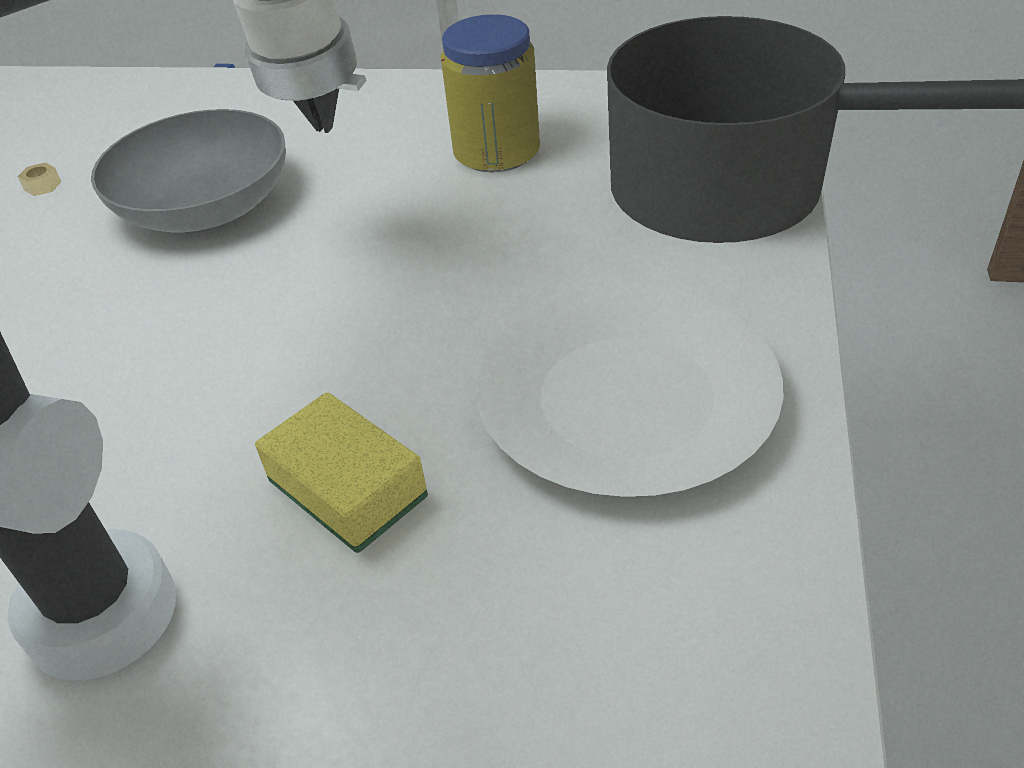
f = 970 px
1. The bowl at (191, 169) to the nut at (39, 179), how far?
0.151 m.
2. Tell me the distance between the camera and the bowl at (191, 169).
0.976 m.
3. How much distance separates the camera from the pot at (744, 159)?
0.777 m.
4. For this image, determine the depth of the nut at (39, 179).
0.969 m.
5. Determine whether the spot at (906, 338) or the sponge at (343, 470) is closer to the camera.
The sponge at (343, 470).
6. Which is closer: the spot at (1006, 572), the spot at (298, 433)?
The spot at (298, 433).
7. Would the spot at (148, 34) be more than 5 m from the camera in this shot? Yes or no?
No.
